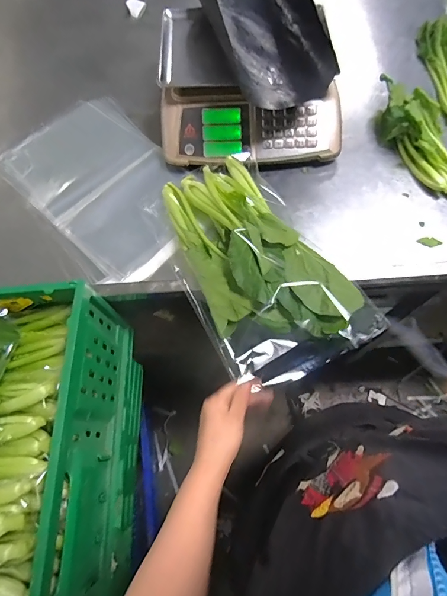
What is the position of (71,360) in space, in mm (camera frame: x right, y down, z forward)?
(-191, 78, 445)

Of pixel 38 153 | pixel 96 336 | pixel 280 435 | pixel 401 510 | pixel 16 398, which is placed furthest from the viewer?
pixel 280 435

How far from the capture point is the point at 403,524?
17.0 cm

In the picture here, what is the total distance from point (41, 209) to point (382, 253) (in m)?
0.626

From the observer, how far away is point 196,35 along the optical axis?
0.692 meters

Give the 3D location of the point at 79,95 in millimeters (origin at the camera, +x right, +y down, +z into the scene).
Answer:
(-330, -466, 782)

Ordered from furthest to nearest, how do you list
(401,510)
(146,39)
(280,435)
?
(280,435) > (146,39) > (401,510)

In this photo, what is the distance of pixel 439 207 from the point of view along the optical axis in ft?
2.022

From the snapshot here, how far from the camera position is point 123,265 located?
0.597 meters

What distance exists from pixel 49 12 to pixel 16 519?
4.007 feet

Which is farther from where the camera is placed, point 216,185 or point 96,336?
point 216,185

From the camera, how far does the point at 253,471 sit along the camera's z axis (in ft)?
3.635

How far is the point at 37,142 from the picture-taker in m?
0.726

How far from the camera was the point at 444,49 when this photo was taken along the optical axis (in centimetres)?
74.3

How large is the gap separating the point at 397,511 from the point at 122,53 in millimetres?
1057

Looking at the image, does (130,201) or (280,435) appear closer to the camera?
(130,201)

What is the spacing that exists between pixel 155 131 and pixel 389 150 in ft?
1.593

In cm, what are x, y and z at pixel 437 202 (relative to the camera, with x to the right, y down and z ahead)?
(39.7, -17.7, 61.9)

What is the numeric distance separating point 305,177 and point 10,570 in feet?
2.322

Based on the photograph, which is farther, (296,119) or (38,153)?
(38,153)

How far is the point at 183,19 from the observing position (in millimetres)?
689

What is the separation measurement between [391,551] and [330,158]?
25.15 inches

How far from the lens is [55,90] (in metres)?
0.781
